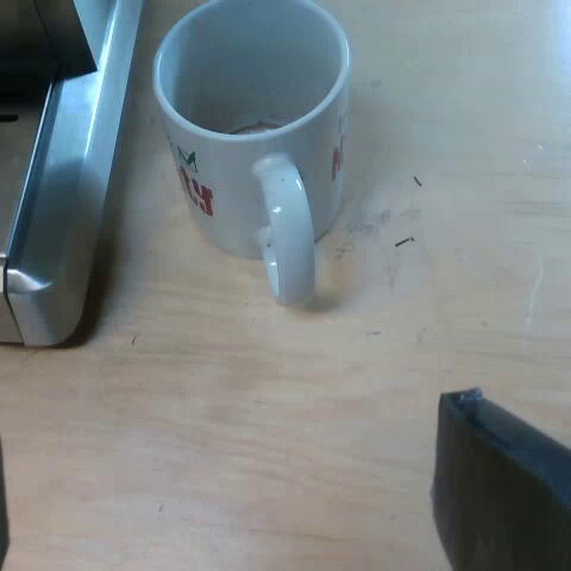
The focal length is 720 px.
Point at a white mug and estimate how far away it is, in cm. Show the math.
Pixel: (252, 71)
Endpoints: (173, 152), (342, 152)
Span in the image = 342 − 173 = 169 px
True span ≈ 7.5 cm
Depth = focal length × true span ÷ span in the image = 720 × 7.5 ÷ 169 = 32.0 cm
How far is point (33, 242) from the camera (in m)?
0.326
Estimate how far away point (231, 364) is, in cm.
34.5
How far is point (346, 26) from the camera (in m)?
0.434
